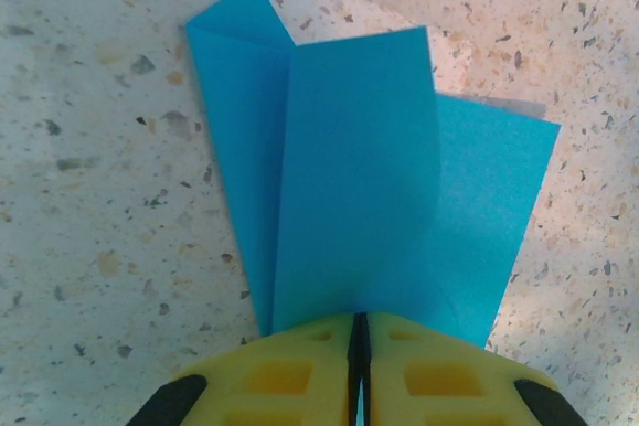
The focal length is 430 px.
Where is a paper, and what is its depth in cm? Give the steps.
Location: (381, 193)
Edge pixels: (307, 320), (384, 34)
Size in the image = √((384 - 307)² + (320 - 34)²) = 296 px
True size ≈ 5.6 cm
Distance = focal length × true size / size in the image = 430 × 5.6 / 296 = 8.1 cm
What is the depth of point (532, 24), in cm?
9.3
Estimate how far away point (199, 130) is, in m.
0.07
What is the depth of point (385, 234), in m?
0.09
